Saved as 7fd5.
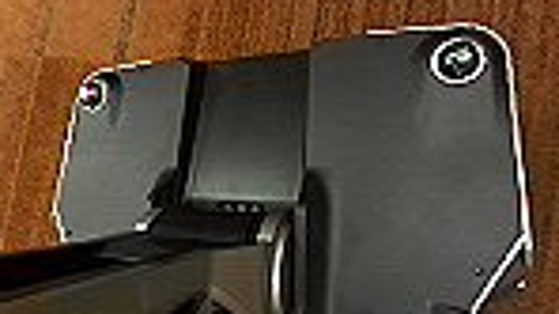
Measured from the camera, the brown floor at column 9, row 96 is 101.1 cm away.
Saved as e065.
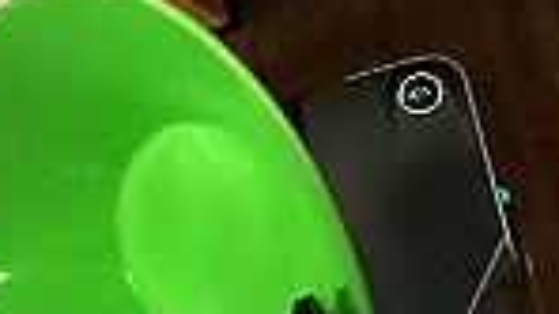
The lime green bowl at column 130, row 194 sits 17.9 cm from the camera.
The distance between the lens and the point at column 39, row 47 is 13.5 cm.
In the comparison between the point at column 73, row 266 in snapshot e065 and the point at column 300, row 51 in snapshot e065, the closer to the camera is the point at column 73, row 266 in snapshot e065.
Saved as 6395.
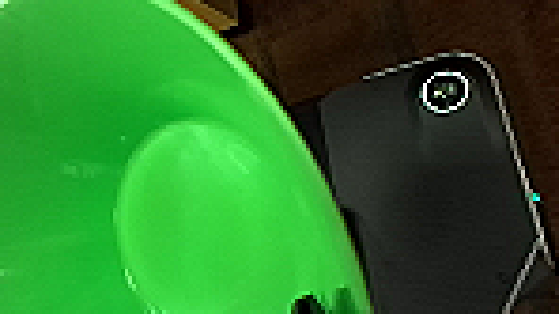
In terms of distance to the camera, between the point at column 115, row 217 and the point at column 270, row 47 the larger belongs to the point at column 270, row 47.
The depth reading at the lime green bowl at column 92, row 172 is 17.1 cm.
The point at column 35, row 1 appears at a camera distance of 12.0 cm.
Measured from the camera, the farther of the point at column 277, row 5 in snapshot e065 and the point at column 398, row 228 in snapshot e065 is the point at column 277, row 5 in snapshot e065.
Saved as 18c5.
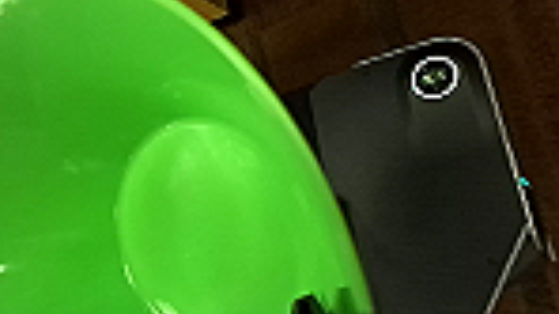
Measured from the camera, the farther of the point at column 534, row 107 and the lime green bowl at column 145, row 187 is the point at column 534, row 107.
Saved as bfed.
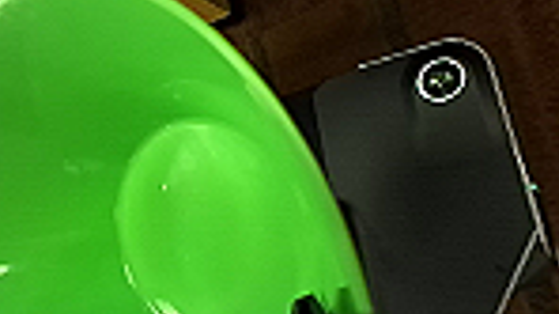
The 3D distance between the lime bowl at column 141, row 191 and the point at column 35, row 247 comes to 5.6 cm.
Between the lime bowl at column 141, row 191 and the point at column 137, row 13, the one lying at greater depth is the lime bowl at column 141, row 191.
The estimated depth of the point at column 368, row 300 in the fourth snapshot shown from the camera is 9.9 cm.
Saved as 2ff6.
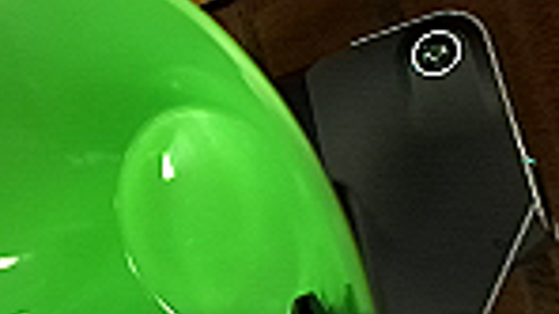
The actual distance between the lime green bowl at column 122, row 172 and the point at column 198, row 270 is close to 6.4 cm.
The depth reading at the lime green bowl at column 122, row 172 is 17.5 cm.
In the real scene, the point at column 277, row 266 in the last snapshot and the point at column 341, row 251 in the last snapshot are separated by 6.0 cm, point to point.
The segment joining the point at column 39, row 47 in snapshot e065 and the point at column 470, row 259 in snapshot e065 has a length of 46.1 cm.
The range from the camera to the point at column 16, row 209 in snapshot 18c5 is 15.8 cm.
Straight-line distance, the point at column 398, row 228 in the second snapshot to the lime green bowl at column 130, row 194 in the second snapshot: 37.6 cm.
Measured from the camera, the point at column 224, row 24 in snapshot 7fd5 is 80.6 cm away.
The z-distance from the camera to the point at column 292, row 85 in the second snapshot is 86.0 cm.
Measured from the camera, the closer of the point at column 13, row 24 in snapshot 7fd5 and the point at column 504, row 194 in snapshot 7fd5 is the point at column 504, row 194 in snapshot 7fd5.
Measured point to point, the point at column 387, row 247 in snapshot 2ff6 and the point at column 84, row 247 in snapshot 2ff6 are 36.8 cm apart.
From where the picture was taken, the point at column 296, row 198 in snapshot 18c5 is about 13.1 cm away.
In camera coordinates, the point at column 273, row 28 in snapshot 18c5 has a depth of 86.2 cm.
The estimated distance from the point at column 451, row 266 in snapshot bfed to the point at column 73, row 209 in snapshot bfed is 40.8 cm.
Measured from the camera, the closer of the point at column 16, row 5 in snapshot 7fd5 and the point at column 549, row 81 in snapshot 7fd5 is the point at column 549, row 81 in snapshot 7fd5.
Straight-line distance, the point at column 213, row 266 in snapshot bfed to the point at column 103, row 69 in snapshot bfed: 10.1 cm.
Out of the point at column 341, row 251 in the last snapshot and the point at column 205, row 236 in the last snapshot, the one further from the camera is the point at column 205, row 236 in the last snapshot.
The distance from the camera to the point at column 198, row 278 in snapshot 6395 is 16.5 cm.
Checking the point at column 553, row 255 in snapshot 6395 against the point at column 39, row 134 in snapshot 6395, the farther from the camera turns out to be the point at column 553, row 255 in snapshot 6395.
